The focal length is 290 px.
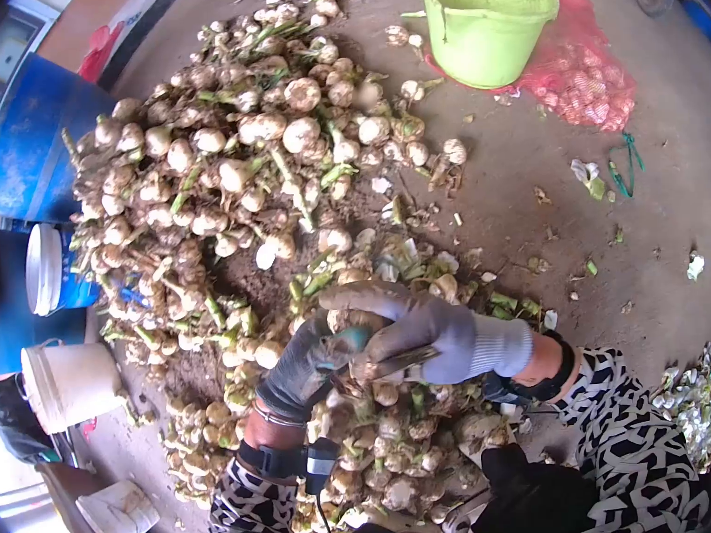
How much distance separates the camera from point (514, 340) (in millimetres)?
218

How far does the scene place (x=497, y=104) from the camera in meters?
0.502

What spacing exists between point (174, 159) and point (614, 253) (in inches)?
34.55

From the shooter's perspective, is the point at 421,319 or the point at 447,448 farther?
the point at 447,448

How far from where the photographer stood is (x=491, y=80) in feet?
1.503

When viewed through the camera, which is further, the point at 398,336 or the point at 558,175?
the point at 558,175

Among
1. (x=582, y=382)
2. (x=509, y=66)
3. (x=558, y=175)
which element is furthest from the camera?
(x=558, y=175)

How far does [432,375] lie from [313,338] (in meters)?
0.123

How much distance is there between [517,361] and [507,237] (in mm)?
346

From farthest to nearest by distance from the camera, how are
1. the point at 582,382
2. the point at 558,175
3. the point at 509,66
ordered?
the point at 558,175 → the point at 509,66 → the point at 582,382

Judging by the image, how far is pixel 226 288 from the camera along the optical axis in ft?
1.997

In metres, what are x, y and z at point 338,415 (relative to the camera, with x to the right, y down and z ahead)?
(-0.021, 0.189, 0.331)

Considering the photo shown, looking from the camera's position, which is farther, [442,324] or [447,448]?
[447,448]

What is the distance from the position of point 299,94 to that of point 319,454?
0.496 m

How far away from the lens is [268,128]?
1.226 ft

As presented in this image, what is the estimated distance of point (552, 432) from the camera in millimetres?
464

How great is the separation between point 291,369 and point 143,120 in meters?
0.469

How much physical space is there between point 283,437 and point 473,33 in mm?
654

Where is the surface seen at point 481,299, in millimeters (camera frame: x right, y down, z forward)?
(230, 61, 489)

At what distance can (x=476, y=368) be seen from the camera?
8.50 inches

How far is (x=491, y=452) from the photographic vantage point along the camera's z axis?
41.6cm

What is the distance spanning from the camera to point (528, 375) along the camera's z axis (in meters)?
0.225

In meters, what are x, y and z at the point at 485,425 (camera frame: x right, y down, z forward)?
(0.241, 0.295, 0.433)
